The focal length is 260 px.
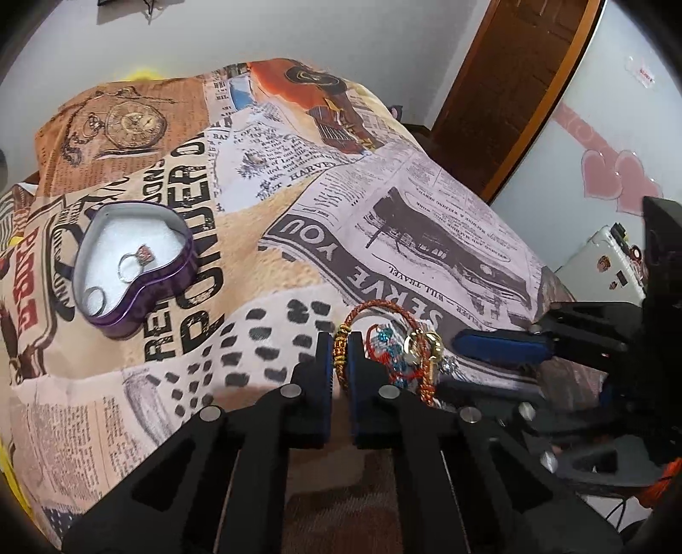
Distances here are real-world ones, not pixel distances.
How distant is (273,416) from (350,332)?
0.069 m

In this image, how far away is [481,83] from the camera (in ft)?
4.301

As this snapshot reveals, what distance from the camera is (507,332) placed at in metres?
0.124

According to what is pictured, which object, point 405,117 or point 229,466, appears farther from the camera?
point 405,117

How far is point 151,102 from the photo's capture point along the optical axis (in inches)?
13.20

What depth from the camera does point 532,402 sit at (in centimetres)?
8.3

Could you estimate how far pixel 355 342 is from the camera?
0.372 ft

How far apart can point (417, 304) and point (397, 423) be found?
9.7cm

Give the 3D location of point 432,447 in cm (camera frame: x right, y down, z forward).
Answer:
(2.3, 4.4, 5.4)

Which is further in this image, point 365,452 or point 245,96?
point 245,96

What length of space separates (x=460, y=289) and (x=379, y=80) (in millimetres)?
1763

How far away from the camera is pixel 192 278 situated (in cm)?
16.7

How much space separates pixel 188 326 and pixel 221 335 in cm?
4.1

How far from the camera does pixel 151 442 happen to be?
0.095 m

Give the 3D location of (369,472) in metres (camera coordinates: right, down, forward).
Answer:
(0.012, 0.086, 0.089)

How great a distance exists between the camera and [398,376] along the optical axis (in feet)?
0.391

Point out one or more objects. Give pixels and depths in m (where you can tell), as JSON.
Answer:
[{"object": "red-gold braided bracelet", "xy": [366, 308]}, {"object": "purple heart-shaped tin", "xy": [141, 298], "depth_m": 0.133}, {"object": "plain ring", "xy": [96, 298]}, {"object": "stone ring", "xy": [135, 261]}, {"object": "white case", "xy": [597, 264]}]

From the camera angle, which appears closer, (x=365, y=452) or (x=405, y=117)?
(x=365, y=452)
